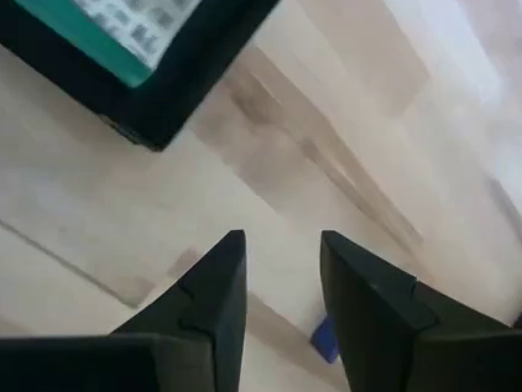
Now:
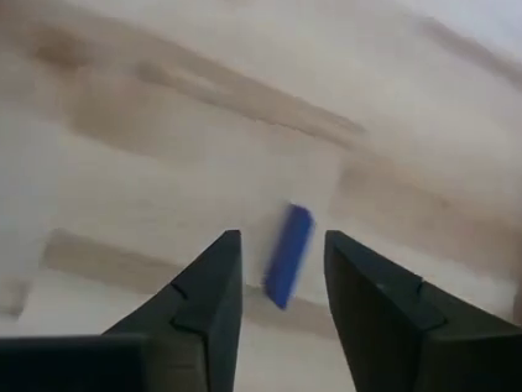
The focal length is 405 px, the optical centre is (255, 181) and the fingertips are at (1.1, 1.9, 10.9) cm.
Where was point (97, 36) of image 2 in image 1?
[285, 102]
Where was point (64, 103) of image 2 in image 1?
[243, 150]
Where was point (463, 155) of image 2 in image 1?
[470, 280]
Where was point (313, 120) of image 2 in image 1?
[396, 225]
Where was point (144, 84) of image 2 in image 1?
[301, 156]
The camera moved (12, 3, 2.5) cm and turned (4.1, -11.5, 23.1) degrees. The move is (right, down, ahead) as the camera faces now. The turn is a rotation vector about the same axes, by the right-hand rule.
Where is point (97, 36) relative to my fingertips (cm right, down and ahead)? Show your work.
In image 1: (285, 102)
Lens distortion: small
With the camera's turn undone = (285, 102) rotated by (-4.1, 11.5, -23.1) degrees = (337, 107)
Shift in x = 337 - 97 = 240 px
Pixels from centre = 337 - 255 = 82 px
Depth = (focal length * move right - pixels from centre * move ahead) / shift = (405 * 12 - 82 * 2.5) / 240 = (4860 - 205) / 240 = 4655 / 240 = 19.4 cm
Right of the camera = (x - centre x) * depth / focal length = (97 - 255) * 19.4 / 405 = -7.6 cm
Down from the camera = (y - centre y) * depth / focal length = (36 - 181) * 19.4 / 405 = -6.9 cm
From the fingertips = (right, down, depth) - fingertips = (-7.6, -6.9, 19.4) - (1.1, 1.9, 10.9) = (-8.7, -8.8, 8.5) cm
Between the fingers? no
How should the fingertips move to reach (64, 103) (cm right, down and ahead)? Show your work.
In image 1: (243, 150)
Lens distortion: small
With the camera's turn undone = (243, 150) rotated by (-4.1, 11.5, -23.1) degrees = (317, 169)
Shift in x = 317 - 64 = 253 px
Pixels from centre = 317 - 255 = 62 px
Depth = (focal length * move right - pixels from centre * move ahead) / shift = (405 * 12 - 62 * 2.5) / 253 = (4860 - 155) / 253 = 4705 / 253 = 18.6 cm
Right of the camera = (x - centre x) * depth / focal length = (64 - 255) * 18.6 / 405 = -8.8 cm
Down from the camera = (y - centre y) * depth / focal length = (103 - 181) * 18.6 / 405 = -3.6 cm
From the fingertips = (right, down, depth) - fingertips = (-8.8, -3.6, 18.6) - (1.1, 1.9, 10.9) = (-9.9, -5.5, 7.7) cm
Between the fingers? no
